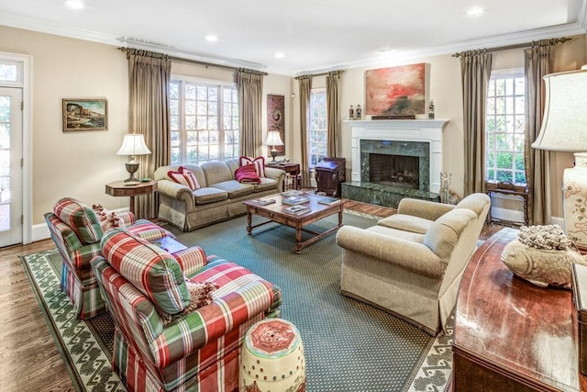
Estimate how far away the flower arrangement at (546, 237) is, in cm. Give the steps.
Endpoints: (517, 238), (570, 238)
Physical size ≈ 22.4 cm
Size in pixels = 570 - 517 = 53 px
Focal length ≈ 340 px
Distance from the camera = focal length × physical size / size in pixels = 340 × 22.4 / 53 = 143.7 cm
